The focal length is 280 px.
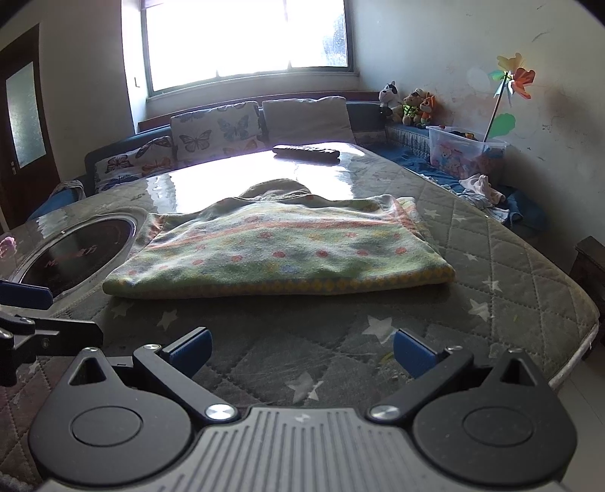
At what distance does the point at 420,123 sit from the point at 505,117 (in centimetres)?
81.4

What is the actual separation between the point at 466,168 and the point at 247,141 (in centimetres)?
132.9

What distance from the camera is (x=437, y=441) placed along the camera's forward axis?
4.3 cm

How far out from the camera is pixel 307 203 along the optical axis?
1.076ft

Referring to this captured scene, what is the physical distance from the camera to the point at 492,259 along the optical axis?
0.241 meters

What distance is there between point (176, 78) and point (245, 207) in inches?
106.87

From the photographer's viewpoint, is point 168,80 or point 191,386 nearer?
point 191,386

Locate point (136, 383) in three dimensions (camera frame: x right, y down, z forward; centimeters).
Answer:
(-5.4, 4.0, 7.4)

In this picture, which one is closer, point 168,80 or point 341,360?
point 341,360

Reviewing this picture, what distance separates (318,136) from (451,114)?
0.924 meters

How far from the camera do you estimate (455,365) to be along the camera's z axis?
0.238ft

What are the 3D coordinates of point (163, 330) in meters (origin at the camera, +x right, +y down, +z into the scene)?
(-0.109, 0.053, 0.197)

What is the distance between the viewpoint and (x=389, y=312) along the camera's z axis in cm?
19.8

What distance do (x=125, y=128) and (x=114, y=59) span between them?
0.584 metres

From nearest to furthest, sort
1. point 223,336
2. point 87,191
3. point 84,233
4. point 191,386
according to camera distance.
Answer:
point 191,386 → point 223,336 → point 84,233 → point 87,191

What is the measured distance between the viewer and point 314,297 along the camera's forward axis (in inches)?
8.58

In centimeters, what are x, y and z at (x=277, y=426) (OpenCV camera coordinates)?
(-0.5, 3.4, 5.1)

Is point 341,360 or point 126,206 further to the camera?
point 126,206

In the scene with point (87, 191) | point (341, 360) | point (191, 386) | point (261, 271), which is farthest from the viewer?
point (87, 191)

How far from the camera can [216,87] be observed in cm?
214.3

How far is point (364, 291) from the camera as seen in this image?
0.714 ft

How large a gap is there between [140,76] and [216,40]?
2.657 ft

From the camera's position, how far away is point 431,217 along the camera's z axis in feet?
1.049
